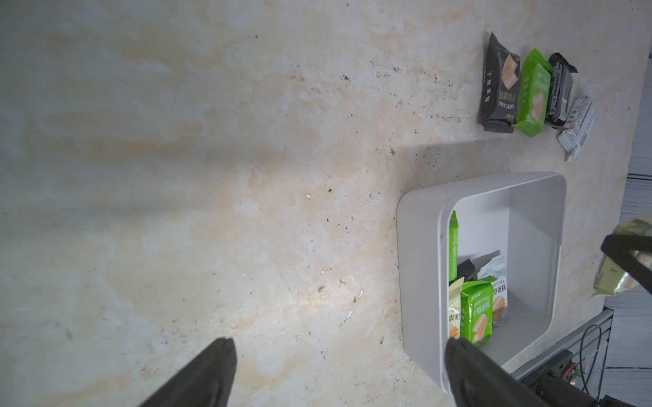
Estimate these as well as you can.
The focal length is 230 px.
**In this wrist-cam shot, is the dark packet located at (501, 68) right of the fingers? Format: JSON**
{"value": true}

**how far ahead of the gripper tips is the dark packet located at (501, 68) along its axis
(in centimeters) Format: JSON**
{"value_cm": 21.4}

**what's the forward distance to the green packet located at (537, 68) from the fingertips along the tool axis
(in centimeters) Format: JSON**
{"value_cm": 24.2}

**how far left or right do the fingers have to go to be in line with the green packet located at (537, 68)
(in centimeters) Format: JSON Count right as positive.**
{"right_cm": 24.1}

